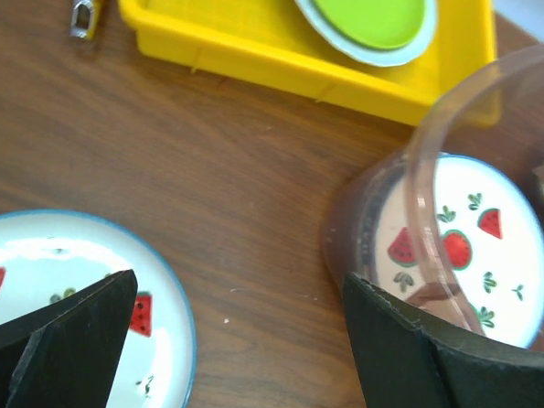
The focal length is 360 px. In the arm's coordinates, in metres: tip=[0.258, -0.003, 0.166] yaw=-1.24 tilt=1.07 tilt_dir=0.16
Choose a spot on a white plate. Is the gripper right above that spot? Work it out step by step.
White plate: pixel (51, 252)
Spot straight below the gripper: (187, 288)
Offset right in the image ≈ -0.101 m
Offset up in the image ≈ 0.024 m
Image right, in the arm's axes = (cos(yaw), sin(yaw)) = (cos(-1.24), sin(-1.24)) = (0.325, -0.946)
Image up, in the arm's axes = (-sin(yaw), cos(yaw)) = (0.946, 0.325)
Move = offset right × image right + offset up × image up = -0.101 × (0.325, -0.946) + 0.024 × (0.946, 0.325) = (-0.010, 0.103) m
New position = tip + move = (0.258, -0.003) + (-0.010, 0.103) = (0.248, 0.100) m
Length of the move = √((-0.010)² + 0.103²) = 0.103 m
Lined up (within 0.02 m)? 0.103 ≥ 0.02, so no
